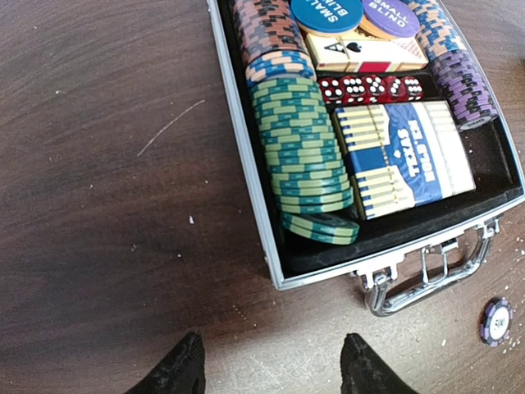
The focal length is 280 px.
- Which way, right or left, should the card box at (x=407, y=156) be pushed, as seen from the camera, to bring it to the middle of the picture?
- left
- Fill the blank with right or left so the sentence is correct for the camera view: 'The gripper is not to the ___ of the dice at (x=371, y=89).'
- right
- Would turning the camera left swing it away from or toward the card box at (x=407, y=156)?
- away from
